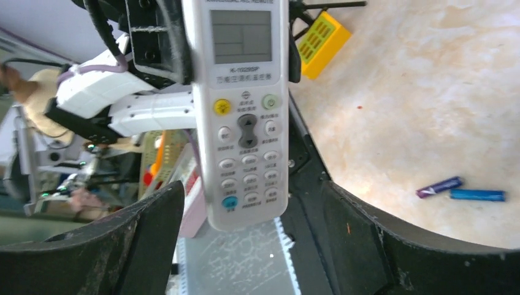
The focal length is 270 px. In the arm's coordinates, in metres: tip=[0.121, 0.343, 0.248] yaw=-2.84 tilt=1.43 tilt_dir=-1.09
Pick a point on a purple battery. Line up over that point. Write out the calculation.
Purple battery: pixel (452, 182)
Spot straight below the gripper: (253, 185)
Offset right in the image ~ 0.044 m
Offset up in the image ~ 0.042 m
Image right, in the arm's axes = (cos(yaw), sin(yaw)) = (cos(-2.84), sin(-2.84)) = (-0.955, -0.297)
Image up, in the arm's axes = (-sin(yaw), cos(yaw)) = (0.297, -0.955)
Move = offset right * image right + offset up * image up = 0.044 * (-0.955, -0.297) + 0.042 * (0.297, -0.955) = (-0.030, -0.053) m
Goal = tip + move = (0.121, 0.343) + (-0.030, -0.053) = (0.091, 0.290) m
Length of the move = sqrt((-0.030)**2 + (-0.053)**2) = 0.061 m
Lined up before moving (within 0.02 m)? 0.061 >= 0.02, so no
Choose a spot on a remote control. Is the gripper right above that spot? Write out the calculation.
Remote control: pixel (237, 29)
Spot straight below the gripper: (253, 185)
Offset right in the image ~ 0.043 m (measured parallel to the ground, though from here the point appears left of the landing spot)
Offset up in the image ~ 0.051 m
Image right, in the arm's axes = (cos(yaw), sin(yaw)) = (cos(-2.84), sin(-2.84)) = (-0.955, -0.297)
Image up, in the arm's axes = (-sin(yaw), cos(yaw)) = (0.297, -0.955)
Move = offset right * image right + offset up * image up = 0.043 * (-0.955, -0.297) + 0.051 * (0.297, -0.955) = (-0.026, -0.061) m
Goal = tip + move = (0.121, 0.343) + (-0.026, -0.061) = (0.095, 0.282) m
Length of the move = sqrt((-0.026)**2 + (-0.061)**2) = 0.066 m
Lined up (within 0.02 m)? 0.066 >= 0.02, so no
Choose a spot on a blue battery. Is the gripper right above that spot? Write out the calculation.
Blue battery: pixel (495, 196)
Spot straight below the gripper: (253, 185)
Offset right in the image ~ 0.074 m
Offset up in the image ~ 0.021 m (measured parallel to the ground, though from here the point appears below the landing spot)
Image right, in the arm's axes = (cos(yaw), sin(yaw)) = (cos(-2.84), sin(-2.84)) = (-0.955, -0.297)
Image up, in the arm's axes = (-sin(yaw), cos(yaw)) = (0.297, -0.955)
Move = offset right * image right + offset up * image up = 0.074 * (-0.955, -0.297) + 0.021 * (0.297, -0.955) = (-0.064, -0.042) m
Goal = tip + move = (0.121, 0.343) + (-0.064, -0.042) = (0.057, 0.301) m
Length of the move = sqrt((-0.064)**2 + (-0.042)**2) = 0.077 m
Lined up (within 0.02 m)? 0.077 >= 0.02, so no
